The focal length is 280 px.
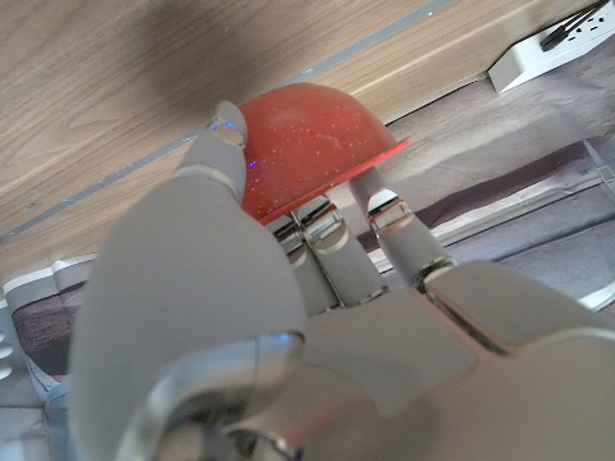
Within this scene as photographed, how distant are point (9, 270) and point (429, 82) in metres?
0.778

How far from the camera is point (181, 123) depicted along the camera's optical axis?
287mm

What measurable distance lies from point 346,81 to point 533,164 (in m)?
0.351

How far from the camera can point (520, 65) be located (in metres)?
0.493

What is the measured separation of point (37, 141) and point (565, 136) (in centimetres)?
71.1

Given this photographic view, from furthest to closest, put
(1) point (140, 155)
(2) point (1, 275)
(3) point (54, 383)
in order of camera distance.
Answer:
(3) point (54, 383) → (2) point (1, 275) → (1) point (140, 155)

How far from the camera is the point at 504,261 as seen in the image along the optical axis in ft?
1.558

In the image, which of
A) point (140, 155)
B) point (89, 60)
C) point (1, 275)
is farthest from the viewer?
point (1, 275)

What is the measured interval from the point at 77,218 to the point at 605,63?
0.868 metres

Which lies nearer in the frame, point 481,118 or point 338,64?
point 338,64

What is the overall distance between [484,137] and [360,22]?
35.7 cm

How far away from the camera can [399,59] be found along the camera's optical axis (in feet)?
1.223

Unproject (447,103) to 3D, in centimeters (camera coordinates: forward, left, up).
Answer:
(55.2, -24.8, 20.9)

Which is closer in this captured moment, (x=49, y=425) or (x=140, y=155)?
(x=140, y=155)

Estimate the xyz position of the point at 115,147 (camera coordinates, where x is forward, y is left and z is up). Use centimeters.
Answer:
(27.6, 19.7, 7.8)

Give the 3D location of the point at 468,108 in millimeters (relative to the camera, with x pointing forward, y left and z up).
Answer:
(544, -279, 197)

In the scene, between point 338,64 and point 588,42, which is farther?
point 588,42

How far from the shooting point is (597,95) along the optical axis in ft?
1.765

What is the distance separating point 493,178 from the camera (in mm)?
502

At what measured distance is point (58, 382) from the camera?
1.664ft

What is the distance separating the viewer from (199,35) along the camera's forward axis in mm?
203

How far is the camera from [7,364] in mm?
290

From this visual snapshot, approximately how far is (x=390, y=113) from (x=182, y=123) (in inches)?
14.77
